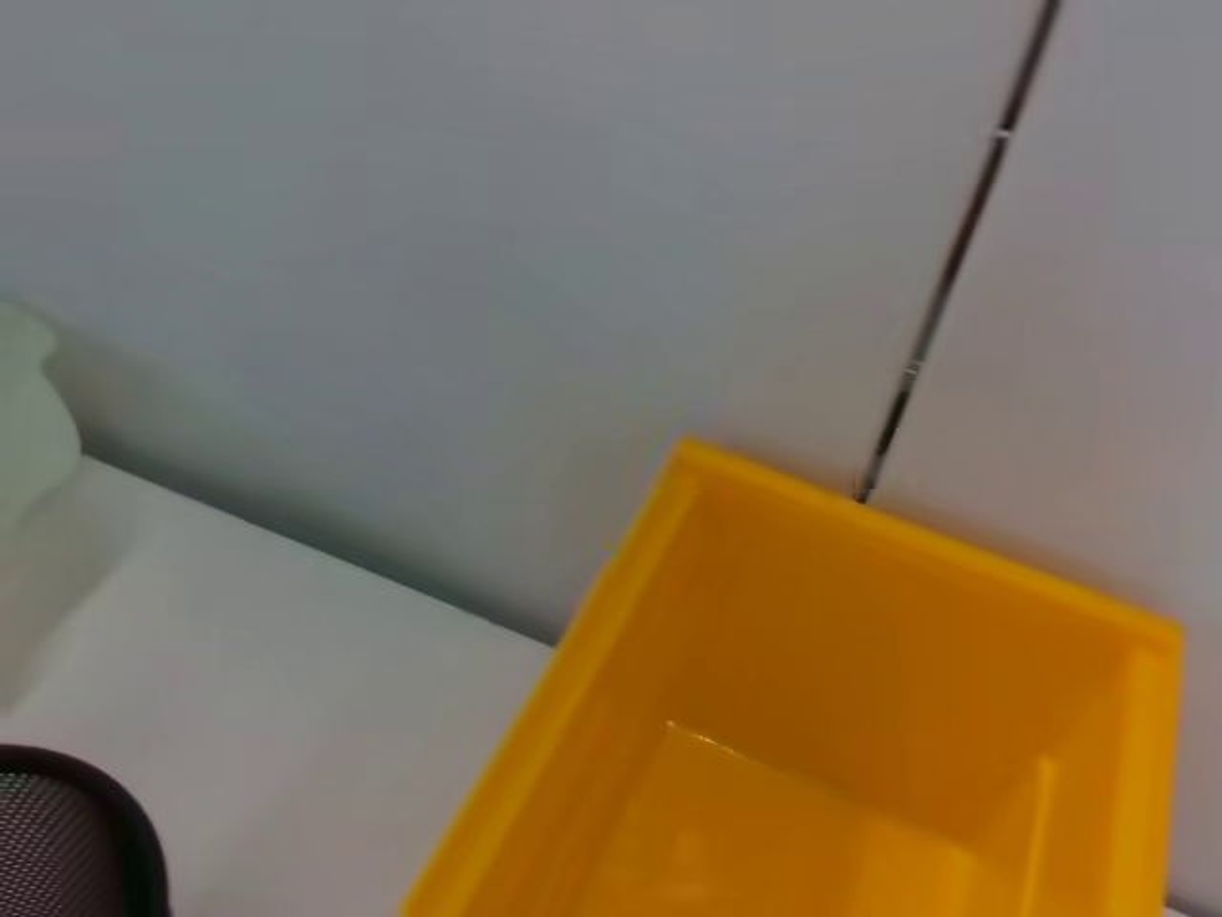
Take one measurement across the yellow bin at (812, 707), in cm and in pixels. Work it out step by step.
Physical size ~ 16.7 cm
Opposite edges: (543, 680), (1177, 680)
Size in the image = 1177 - 543 = 634 px
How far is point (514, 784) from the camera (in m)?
0.27
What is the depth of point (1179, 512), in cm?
30.4
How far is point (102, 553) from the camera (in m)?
0.42
